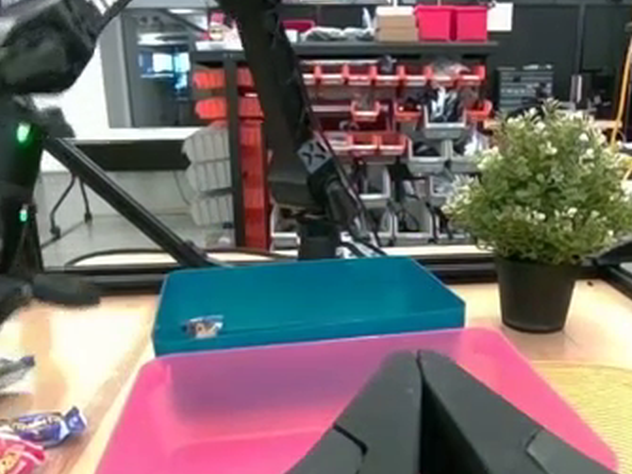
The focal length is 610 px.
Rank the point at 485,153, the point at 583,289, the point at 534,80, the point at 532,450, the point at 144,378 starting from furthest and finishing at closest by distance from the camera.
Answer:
the point at 534,80
the point at 583,289
the point at 485,153
the point at 144,378
the point at 532,450

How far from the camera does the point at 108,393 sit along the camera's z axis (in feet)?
1.70

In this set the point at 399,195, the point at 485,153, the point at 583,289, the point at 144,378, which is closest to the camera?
the point at 144,378

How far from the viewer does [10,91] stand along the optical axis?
45.5cm

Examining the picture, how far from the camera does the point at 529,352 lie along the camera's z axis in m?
0.56

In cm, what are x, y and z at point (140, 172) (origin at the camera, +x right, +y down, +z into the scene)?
(-100.7, -36.6, 362.9)

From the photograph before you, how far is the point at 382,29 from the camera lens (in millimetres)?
2154

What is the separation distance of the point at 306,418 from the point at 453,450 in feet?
1.27

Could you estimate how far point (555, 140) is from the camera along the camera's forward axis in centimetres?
53.5

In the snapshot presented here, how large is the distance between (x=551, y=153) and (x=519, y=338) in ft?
0.61

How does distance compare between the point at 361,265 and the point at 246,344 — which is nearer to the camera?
the point at 246,344

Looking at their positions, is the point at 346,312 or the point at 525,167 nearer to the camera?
the point at 525,167

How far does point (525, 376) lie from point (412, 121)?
1.83 m

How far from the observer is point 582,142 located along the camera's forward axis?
53.4 cm

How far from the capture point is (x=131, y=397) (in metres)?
0.37

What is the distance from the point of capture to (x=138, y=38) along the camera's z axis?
423.5 cm

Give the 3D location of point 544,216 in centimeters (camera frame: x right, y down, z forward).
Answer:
(20.0, -1.8, 52.3)

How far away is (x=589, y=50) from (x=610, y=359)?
3.57 meters

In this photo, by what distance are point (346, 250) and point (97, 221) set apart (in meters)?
3.17

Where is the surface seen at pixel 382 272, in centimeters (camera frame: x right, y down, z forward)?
(7.0, 3.8, 63.6)

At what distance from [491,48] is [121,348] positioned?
1.86 meters

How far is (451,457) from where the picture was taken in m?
0.08
